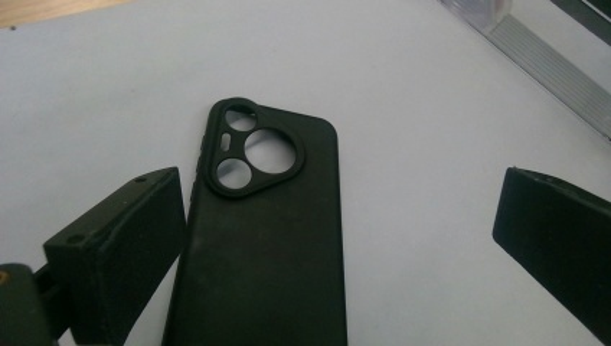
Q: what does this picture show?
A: A black phone case with camera cutouts lies on a white surface between two dark gripper fingers.
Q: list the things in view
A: A black phone case, two dark gripper fingers, a white surface and part of a clear and grey ribbed object at the top right.
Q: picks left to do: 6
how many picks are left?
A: There are 6 picks left.
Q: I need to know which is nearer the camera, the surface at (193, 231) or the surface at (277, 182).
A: the surface at (193, 231)
